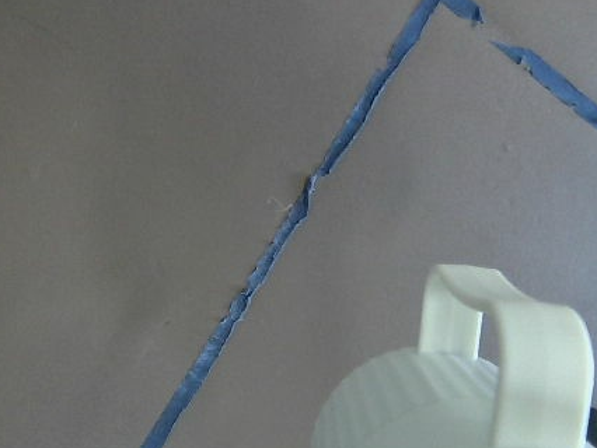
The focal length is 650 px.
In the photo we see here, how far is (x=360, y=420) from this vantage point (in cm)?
19.5

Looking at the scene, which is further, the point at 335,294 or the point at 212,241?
the point at 335,294

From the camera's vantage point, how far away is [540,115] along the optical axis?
0.347m

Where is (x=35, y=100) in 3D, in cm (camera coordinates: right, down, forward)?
(-11.2, -5.3, 27.6)

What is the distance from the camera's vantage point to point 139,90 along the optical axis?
0.287m

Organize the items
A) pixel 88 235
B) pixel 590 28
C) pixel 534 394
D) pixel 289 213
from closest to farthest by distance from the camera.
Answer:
pixel 534 394 → pixel 88 235 → pixel 289 213 → pixel 590 28

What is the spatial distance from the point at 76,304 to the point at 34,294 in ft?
0.063

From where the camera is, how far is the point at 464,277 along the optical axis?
21.1 cm

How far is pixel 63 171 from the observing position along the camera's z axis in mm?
286

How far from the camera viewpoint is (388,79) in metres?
0.318

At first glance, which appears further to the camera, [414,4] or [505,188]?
[505,188]

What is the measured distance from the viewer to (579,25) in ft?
1.118

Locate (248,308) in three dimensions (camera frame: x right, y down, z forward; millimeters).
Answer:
(-25, 43, 327)

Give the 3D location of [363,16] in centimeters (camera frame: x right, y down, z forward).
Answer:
(3.0, -9.6, 30.8)

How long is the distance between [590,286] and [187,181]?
9.60 inches

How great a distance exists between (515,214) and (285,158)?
134mm

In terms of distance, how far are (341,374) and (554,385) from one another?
8.24 inches

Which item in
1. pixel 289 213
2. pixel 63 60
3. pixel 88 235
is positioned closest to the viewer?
pixel 63 60

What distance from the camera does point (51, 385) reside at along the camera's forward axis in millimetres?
307

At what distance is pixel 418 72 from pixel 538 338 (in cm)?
19.6

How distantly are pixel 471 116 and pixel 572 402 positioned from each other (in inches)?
8.25

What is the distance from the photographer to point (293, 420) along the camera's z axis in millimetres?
350
